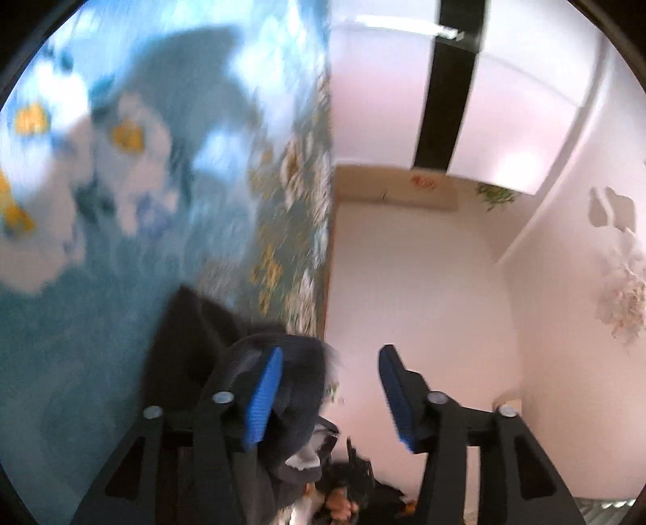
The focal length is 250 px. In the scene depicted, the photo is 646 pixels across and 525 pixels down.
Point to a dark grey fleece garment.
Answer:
(290, 376)

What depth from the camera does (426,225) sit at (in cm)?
277.4

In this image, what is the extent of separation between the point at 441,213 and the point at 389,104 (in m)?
1.946

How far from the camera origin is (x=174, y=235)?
0.463ft

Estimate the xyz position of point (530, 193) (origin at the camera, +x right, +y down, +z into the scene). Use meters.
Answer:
(1.885, -0.836, 1.603)

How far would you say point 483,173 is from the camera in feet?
5.137

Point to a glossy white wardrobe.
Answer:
(517,121)

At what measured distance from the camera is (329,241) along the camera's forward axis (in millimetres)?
1114

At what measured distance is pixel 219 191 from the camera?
0.191m

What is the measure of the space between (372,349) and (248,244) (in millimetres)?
2065

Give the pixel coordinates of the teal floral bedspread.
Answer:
(101,202)

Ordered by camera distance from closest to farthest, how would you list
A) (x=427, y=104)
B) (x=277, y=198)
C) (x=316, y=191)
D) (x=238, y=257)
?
1. (x=238, y=257)
2. (x=277, y=198)
3. (x=316, y=191)
4. (x=427, y=104)

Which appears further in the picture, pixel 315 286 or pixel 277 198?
pixel 315 286

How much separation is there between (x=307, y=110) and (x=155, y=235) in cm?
53.0

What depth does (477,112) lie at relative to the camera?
1117 millimetres

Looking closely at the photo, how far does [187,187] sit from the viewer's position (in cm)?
14.7

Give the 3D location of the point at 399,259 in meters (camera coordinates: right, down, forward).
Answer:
(0.785, -0.267, 2.580)

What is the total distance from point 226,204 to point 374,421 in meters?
2.123

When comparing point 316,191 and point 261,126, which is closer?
point 261,126

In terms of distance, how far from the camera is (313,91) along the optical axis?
1.679 ft
